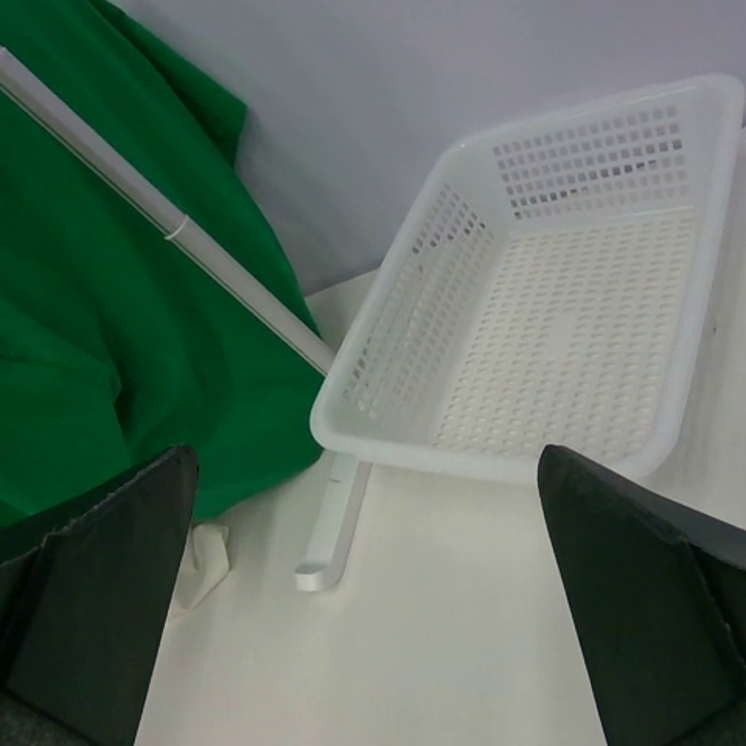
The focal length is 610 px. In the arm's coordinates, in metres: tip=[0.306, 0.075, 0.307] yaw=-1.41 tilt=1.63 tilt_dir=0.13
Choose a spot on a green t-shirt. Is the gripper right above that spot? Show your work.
Green t-shirt: at (50, 345)
Where the gripper would land: (654, 730)
Offset right in the picture ≈ -0.254 m
Offset up in the picture ≈ 0.199 m
Picture right, in the arm's axes = (cos(yaw), sin(yaw)) = (cos(-1.41), sin(-1.41)) = (0.160, -0.987)
Picture up, in the arm's axes = (-sin(yaw), cos(yaw)) = (0.987, 0.160)
Move = offset right × picture right + offset up × picture up = -0.254 × (0.160, -0.987) + 0.199 × (0.987, 0.160) = (0.156, 0.283) m
Target = tip + move = (0.306, 0.075) + (0.156, 0.283) = (0.462, 0.358) m
Length of the move = √(0.156² + 0.283²) = 0.323 m
Lined up (within 0.02 m)? 0.323 ≥ 0.02, so no
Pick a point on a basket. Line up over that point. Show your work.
Basket: at (530, 317)
Where the gripper would land: (654, 730)
Offset right in the picture ≈ -0.003 m
Offset up in the picture ≈ 0.327 m
Picture right, in the arm's axes = (cos(yaw), sin(yaw)) = (cos(-1.41), sin(-1.41)) = (0.160, -0.987)
Picture up, in the arm's axes = (-sin(yaw), cos(yaw)) = (0.987, 0.160)
Move = offset right × picture right + offset up × picture up = -0.003 × (0.160, -0.987) + 0.327 × (0.987, 0.160) = (0.322, 0.055) m
Target = tip + move = (0.306, 0.075) + (0.322, 0.055) = (0.628, 0.130) m
Length of the move = √(0.322² + 0.055²) = 0.327 m
Lined up already (within 0.02 m)? 0.327 ≥ 0.02, so no
